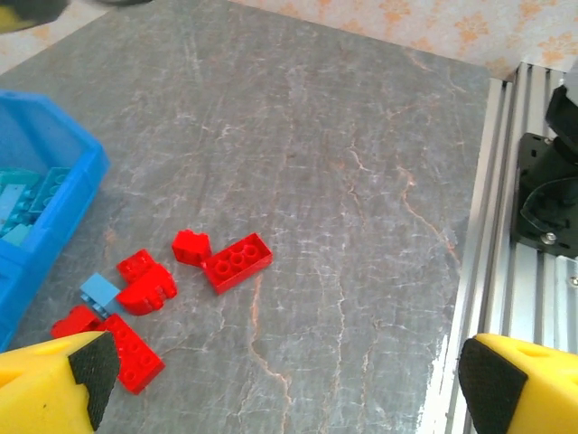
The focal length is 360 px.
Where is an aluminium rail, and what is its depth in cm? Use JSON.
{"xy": [492, 235], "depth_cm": 40.8}
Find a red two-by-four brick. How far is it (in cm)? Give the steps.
Position in the image: (237, 262)
Endpoints: (207, 279), (265, 246)
Apparent size = sqrt((265 - 207)^2 + (279 - 246)^2) = 67 px
Physical size ≈ 6.5 cm
Distance = focal length * physical size / apparent size = 360 * 6.5 / 67 = 34.9 cm
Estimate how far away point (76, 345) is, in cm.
7.9
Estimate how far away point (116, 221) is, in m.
0.39
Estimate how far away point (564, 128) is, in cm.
36.4
